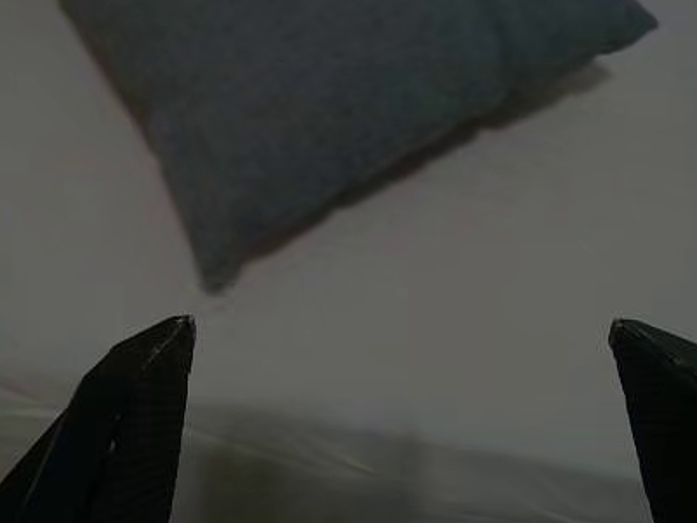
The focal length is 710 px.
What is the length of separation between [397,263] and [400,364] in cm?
5.4

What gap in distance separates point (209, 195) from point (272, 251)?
0.071 m

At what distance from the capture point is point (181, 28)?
306mm

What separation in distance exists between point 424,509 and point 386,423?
5.8 cm

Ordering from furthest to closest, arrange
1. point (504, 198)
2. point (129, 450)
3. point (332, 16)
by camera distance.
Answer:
point (504, 198)
point (332, 16)
point (129, 450)

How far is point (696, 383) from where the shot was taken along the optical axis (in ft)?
0.286

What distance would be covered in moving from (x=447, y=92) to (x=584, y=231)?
0.126 meters

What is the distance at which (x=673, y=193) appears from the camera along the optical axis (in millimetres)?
415

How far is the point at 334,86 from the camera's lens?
1.000 feet

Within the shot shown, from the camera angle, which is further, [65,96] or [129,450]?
[65,96]

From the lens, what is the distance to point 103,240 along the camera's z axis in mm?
360

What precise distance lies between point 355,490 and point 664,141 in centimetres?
28.0

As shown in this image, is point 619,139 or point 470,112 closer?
point 470,112

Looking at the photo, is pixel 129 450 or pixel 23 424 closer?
pixel 129 450

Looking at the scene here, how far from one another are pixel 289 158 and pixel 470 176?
13.5 cm

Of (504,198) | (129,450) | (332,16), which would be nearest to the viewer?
(129,450)

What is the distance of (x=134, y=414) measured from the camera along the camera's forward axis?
0.084 m

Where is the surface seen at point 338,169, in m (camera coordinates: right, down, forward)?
(-0.005, -0.041, 0.316)

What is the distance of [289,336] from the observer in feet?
1.134

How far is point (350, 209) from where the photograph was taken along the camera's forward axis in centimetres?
37.8

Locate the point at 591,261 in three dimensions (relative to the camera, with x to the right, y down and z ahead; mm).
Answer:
(134, 0, 388)

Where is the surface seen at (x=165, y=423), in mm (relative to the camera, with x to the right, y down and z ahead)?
(-25, 22, 97)

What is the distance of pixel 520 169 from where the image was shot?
407 millimetres
